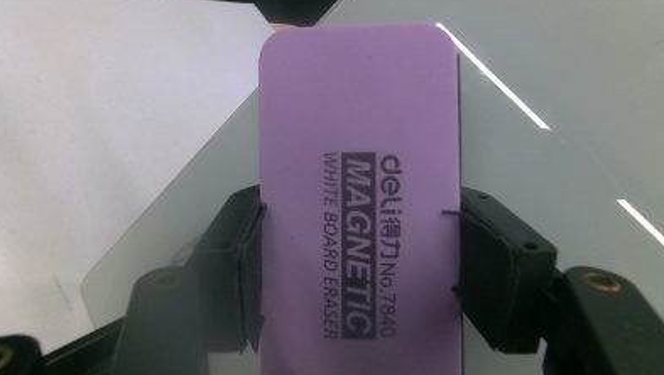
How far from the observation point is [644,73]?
0.357ft

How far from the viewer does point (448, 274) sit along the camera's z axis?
7.8cm

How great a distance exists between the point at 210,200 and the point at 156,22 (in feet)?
0.961

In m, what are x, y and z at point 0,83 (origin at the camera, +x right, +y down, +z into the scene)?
(-0.226, -0.071, 0.245)

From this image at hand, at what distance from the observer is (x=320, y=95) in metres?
0.080

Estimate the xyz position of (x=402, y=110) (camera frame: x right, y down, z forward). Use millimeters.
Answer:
(15, -16, 79)

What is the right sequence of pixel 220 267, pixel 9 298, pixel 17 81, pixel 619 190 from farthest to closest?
pixel 17 81 → pixel 9 298 → pixel 619 190 → pixel 220 267

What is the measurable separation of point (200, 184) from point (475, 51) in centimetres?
12.0

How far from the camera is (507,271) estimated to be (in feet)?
0.220

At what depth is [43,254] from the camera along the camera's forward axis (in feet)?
0.655

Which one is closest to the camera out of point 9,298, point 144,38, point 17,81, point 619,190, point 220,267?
point 220,267

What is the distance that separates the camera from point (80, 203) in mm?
226

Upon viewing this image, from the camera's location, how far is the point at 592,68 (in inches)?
4.46

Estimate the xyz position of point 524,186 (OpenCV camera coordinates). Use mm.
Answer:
(63, 0, 120)

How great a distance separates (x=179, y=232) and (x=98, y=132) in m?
0.151

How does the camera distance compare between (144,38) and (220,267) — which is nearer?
(220,267)

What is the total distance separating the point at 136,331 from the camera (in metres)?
0.051

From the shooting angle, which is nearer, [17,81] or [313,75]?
[313,75]

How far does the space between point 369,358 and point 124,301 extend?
0.154 meters

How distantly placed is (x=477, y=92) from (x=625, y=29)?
1.70 inches

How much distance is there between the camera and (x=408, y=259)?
0.257ft

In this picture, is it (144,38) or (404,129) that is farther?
(144,38)

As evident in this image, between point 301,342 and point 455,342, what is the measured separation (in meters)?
0.033
